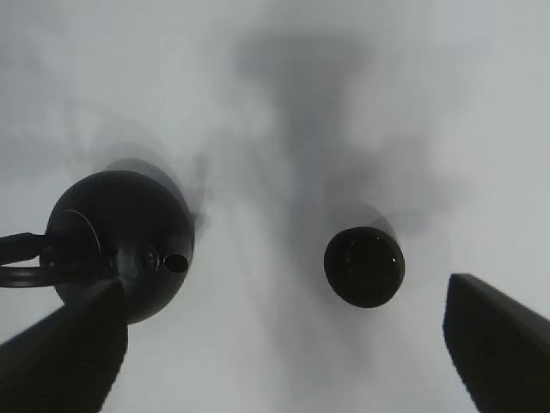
### In this image, is the spot at pixel (182, 136) over 20 cm away from the camera?
Yes

### The spot at pixel (69, 27) and the spot at pixel (421, 304): which of them is farther from the lens? Reply in plain English.
The spot at pixel (69, 27), it's more distant.

### How far is the spot at pixel (47, 327) from me, looking through this camera? Reply in plain English.
Estimated at 9.0 cm.

### From this vantage point, how far off is the spot at pixel (522, 318)? Reply in plain English.
That's 9.1 cm.

### In this picture, how far from the camera is the spot at pixel (321, 372)? Reply in plain English.
It's 30.8 cm away.

### Measure the straight-line distance from the spot at pixel (421, 304) to the spot at pixel (69, 27). Reply in plain English.
Straight line: 39.8 cm.

